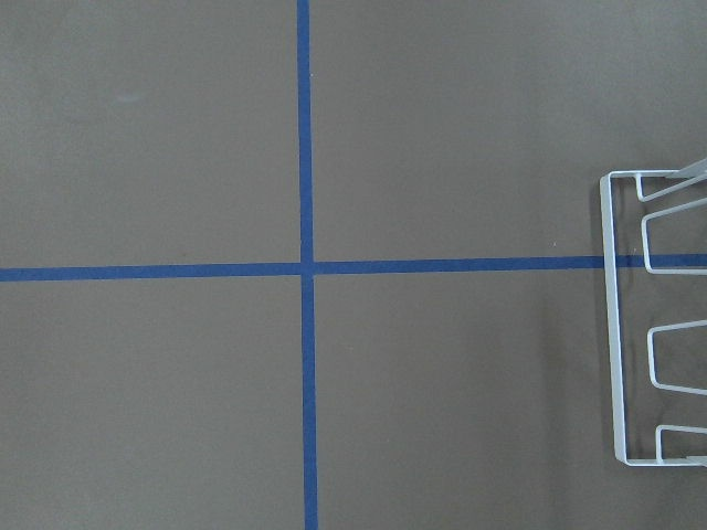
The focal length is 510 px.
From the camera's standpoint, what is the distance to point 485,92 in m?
0.422

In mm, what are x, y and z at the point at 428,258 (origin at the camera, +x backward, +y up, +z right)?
(-409, 7, 59)

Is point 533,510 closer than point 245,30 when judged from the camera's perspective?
Yes

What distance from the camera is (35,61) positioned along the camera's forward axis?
41.6cm

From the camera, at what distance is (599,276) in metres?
0.410

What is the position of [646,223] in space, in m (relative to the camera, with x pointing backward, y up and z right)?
(-0.415, 0.035, 0.237)

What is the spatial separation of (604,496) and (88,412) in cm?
40.2

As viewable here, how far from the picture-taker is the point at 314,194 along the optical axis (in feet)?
1.349

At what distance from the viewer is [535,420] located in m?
0.400

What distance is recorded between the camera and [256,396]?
1.300 feet

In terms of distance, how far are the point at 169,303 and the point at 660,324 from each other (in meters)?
0.388

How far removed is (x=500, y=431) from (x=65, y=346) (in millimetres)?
343

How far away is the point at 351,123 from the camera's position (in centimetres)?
41.7

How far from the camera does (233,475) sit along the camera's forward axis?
391 mm

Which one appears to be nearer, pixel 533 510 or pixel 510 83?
pixel 533 510

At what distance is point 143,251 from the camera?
0.404 m

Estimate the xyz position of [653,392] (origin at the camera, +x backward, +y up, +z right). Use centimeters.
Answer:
(-40.2, -9.9, 23.6)

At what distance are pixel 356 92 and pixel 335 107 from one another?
22 mm

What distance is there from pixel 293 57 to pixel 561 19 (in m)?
0.227

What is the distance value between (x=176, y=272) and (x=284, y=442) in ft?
0.514
